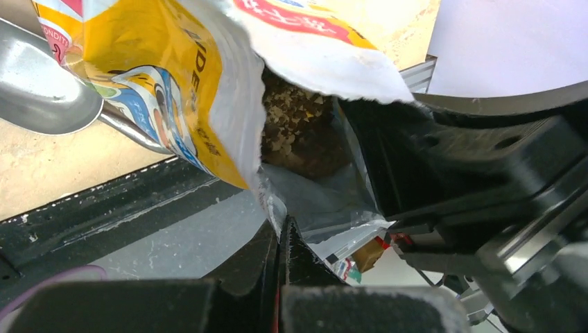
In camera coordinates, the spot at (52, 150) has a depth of 32 cm.
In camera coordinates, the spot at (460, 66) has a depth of 63 cm.
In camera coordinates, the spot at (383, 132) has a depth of 15 cm.
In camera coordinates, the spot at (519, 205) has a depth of 9 cm.
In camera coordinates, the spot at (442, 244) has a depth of 13 cm.
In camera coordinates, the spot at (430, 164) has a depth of 12 cm.
